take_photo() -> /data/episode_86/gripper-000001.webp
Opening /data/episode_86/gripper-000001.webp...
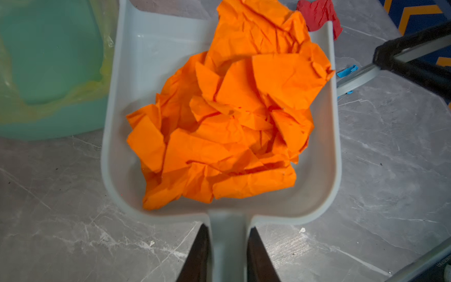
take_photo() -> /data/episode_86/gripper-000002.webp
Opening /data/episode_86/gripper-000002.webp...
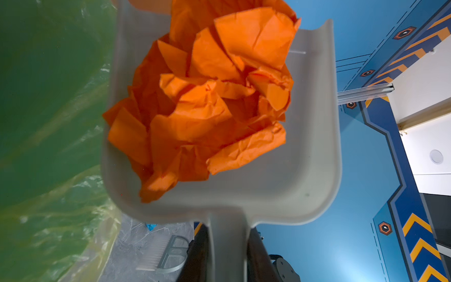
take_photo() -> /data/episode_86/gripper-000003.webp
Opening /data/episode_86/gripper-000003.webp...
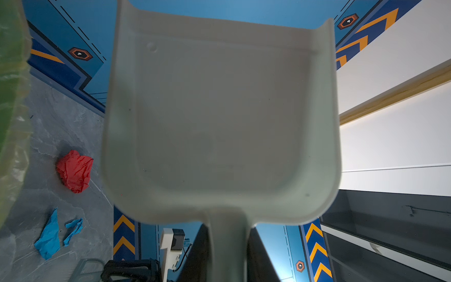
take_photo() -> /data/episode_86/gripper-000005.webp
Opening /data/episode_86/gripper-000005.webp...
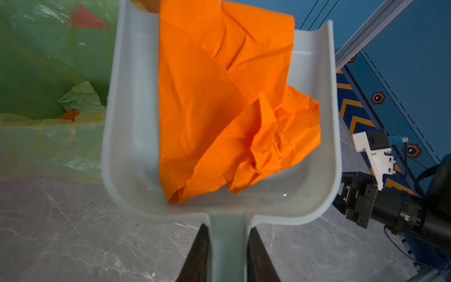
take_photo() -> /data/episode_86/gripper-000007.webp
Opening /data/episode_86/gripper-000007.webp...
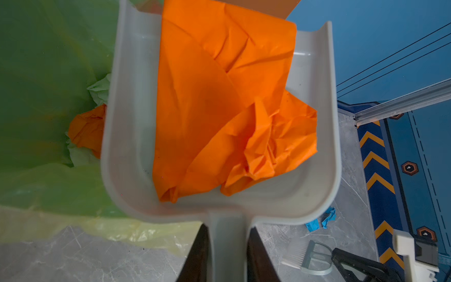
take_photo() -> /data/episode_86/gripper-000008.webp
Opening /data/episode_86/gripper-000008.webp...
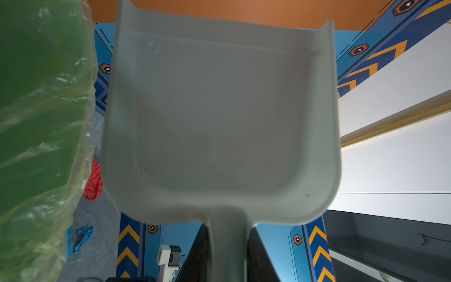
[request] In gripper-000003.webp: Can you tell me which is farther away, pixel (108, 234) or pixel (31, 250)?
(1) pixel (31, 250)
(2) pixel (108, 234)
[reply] 2
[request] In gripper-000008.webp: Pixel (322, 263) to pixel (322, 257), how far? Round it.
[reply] 3 cm
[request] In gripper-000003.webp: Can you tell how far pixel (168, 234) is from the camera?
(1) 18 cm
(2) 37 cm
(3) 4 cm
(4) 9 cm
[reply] 2
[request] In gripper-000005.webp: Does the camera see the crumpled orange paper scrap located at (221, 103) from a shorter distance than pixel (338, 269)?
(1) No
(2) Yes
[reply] 2
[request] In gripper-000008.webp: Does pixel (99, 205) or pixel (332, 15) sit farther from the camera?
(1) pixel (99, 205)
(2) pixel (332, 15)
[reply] 1
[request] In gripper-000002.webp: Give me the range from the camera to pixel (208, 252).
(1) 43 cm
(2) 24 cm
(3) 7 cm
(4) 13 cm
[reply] 3
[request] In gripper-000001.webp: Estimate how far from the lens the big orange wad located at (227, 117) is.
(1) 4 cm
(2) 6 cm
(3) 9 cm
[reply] 3
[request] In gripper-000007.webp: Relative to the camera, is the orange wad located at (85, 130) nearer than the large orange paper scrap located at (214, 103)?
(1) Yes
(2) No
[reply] 2
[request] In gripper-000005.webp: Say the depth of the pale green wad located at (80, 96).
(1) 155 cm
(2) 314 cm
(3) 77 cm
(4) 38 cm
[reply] 4
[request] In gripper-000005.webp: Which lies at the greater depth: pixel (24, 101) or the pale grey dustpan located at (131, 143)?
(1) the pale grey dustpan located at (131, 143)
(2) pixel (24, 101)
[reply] 2
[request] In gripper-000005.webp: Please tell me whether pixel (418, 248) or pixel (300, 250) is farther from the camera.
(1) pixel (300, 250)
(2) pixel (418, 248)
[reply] 2
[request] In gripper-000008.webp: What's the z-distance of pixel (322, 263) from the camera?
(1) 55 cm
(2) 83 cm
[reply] 2
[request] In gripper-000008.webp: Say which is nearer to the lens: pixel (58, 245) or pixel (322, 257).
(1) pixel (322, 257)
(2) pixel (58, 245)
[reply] 2
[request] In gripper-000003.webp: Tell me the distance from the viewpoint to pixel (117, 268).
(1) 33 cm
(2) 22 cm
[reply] 1
